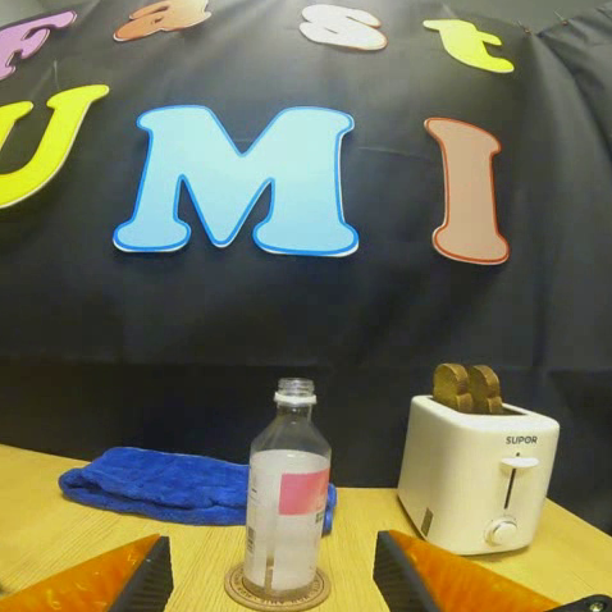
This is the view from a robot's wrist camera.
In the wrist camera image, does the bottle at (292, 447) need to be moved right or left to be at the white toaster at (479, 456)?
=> Right
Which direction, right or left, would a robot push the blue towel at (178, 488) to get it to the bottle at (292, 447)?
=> Right
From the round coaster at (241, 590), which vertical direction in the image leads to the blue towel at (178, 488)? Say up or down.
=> Up
